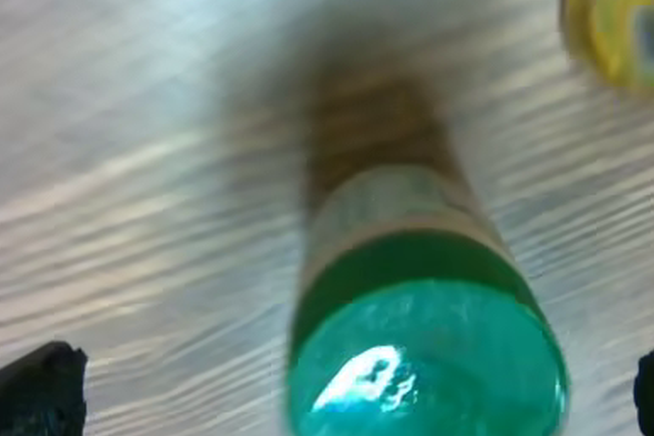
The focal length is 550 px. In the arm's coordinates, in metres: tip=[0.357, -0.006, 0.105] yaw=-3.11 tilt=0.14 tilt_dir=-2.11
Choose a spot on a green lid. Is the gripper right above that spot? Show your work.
Green lid: at (422, 363)
Spot straight below the gripper: (366, 306)
Offset right in the picture ≈ 0.012 m
Offset up in the picture ≈ -0.013 m
Picture right, in the arm's axes = (cos(yaw), sin(yaw)) = (cos(-3.11), sin(-3.11)) = (-1.000, -0.032)
Picture up, in the arm's axes = (-sin(yaw), cos(yaw)) = (0.032, -1.000)
Move = offset right × picture right + offset up × picture up = 0.012 × (-1.000, -0.032) + (-0.013) × (0.032, -1.000) = (-0.012, 0.013) m
Target = tip + move = (0.357, -0.006) + (-0.012, 0.013) = (0.345, 0.007) m
Distance to move = √((-0.012)² + 0.013²) = 0.018 m
Lined up (within 0.02 m)? 0.018 < 0.02, so yes
